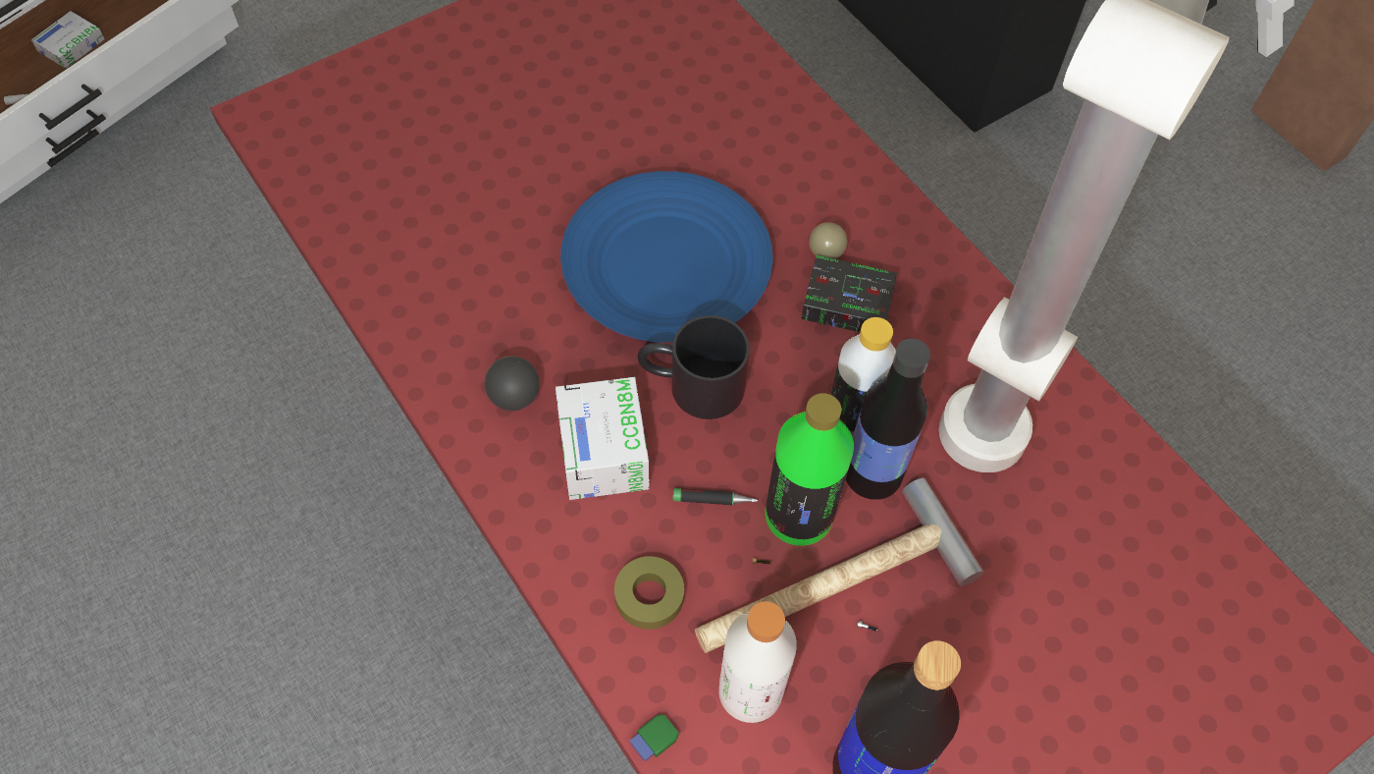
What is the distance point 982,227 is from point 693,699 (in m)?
1.36

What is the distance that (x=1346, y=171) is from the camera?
93.44 inches

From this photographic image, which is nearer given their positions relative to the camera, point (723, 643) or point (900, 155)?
point (723, 643)

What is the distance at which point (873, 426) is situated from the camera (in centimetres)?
116.6

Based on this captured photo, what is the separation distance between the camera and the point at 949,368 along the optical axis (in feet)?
4.46

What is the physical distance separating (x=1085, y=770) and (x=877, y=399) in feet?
1.26

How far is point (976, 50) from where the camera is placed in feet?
7.45

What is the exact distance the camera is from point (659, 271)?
4.634ft

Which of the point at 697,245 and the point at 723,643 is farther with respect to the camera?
the point at 697,245

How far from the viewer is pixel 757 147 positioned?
1.51 meters

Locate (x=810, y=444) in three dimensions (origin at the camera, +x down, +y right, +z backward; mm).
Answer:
(50, 108, -1106)

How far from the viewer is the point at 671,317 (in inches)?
54.28

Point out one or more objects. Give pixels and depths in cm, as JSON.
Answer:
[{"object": "mug", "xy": [704, 358], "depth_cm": 135.6}, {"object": "bottle", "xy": [757, 663], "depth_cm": 103.8}]

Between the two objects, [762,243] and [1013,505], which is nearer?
[1013,505]

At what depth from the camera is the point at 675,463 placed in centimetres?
129.5

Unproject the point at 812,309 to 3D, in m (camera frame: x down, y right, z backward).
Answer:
(-0.083, 0.136, -1.368)

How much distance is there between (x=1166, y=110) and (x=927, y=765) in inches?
20.81

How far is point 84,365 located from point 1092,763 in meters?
1.71
